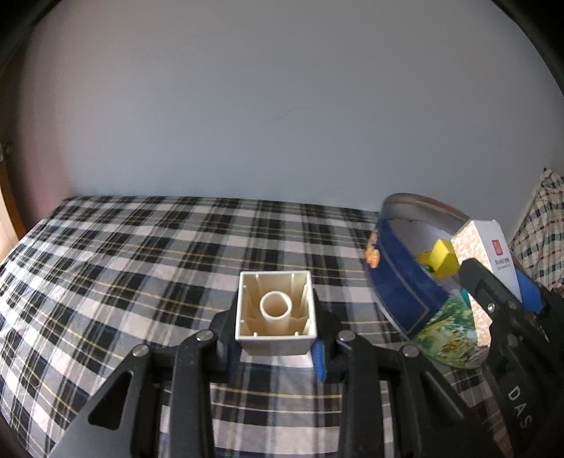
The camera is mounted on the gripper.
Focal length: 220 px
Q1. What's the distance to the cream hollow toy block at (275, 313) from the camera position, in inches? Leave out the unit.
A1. 3.6

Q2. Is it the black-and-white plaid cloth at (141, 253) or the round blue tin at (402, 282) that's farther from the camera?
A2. black-and-white plaid cloth

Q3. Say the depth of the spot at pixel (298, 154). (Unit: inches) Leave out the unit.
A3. 12.6

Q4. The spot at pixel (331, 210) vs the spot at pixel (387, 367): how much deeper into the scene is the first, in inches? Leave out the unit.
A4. 11.4

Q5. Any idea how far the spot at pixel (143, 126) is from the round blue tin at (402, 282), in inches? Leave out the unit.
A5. 17.0

